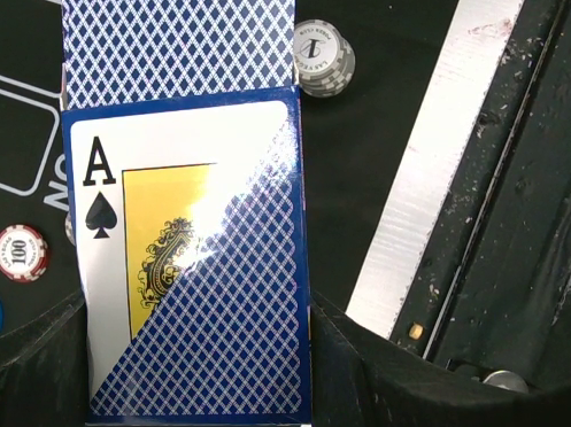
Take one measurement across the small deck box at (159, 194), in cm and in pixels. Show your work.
True size ≈ 6.2 cm
Edge pixels: (69, 198), (303, 189)
Size in pixels = sqrt((303 - 69)^2 + (198 - 189)^2) = 234 px
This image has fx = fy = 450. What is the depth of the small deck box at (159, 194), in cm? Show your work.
Depth = focal length * true size / size in pixels = 450 * 6.2 / 234 = 11.9 cm
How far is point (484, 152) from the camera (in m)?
0.309
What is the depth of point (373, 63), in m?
0.315
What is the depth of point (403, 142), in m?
0.313
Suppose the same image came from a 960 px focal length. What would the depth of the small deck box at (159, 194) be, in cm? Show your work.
Depth = focal length * true size / size in pixels = 960 * 6.2 / 234 = 25.4 cm
